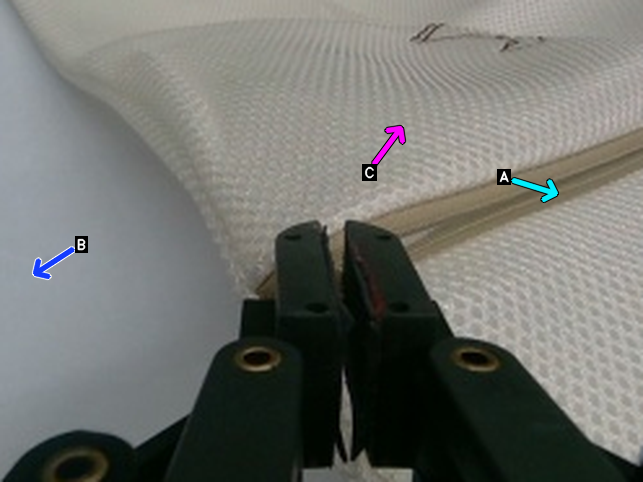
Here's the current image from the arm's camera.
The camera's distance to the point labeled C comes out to 19.8 centimetres.
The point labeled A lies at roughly 21.2 centimetres from the camera.
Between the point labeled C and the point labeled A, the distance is 6.4 centimetres.
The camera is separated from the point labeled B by 22.1 centimetres.
